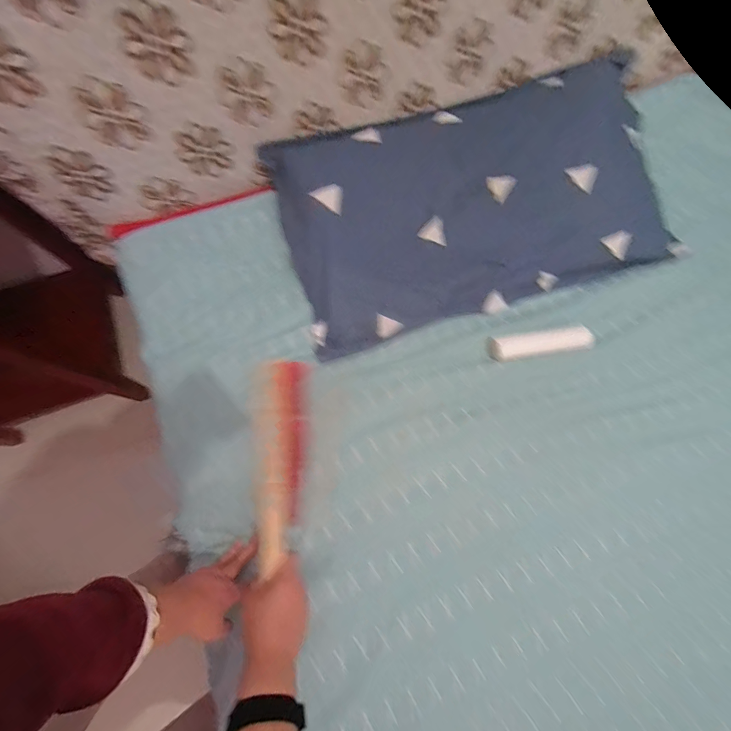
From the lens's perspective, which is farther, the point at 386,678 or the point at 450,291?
the point at 450,291

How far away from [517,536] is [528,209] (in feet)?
1.924

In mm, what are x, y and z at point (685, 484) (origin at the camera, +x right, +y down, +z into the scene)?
(540, 200, 604)

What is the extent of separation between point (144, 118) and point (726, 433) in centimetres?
110.9

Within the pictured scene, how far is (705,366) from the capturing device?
2.183 feet

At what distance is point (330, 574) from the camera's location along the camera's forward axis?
0.546 m

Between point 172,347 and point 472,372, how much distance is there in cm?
54.2

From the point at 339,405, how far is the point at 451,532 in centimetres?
27.4

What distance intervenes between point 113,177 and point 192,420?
418mm

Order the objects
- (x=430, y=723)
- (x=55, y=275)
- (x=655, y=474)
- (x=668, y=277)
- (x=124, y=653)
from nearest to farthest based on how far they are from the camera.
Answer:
(x=124, y=653)
(x=430, y=723)
(x=655, y=474)
(x=668, y=277)
(x=55, y=275)

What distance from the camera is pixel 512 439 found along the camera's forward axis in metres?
0.613

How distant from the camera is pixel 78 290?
1176 millimetres

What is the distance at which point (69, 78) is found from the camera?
477 millimetres

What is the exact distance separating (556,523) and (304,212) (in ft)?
2.248

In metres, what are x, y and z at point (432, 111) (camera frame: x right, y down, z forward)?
(0.128, -0.488, 0.688)

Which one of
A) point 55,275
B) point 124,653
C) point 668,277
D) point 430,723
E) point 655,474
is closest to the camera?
point 124,653

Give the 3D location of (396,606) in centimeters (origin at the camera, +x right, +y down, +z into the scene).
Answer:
(4.7, 36.6, 54.4)

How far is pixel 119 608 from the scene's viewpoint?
13.95 inches

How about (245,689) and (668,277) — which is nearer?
(245,689)

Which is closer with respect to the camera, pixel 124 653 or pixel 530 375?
pixel 124 653

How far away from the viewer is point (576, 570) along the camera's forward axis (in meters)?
0.557

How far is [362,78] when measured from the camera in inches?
24.19

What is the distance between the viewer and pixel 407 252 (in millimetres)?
644
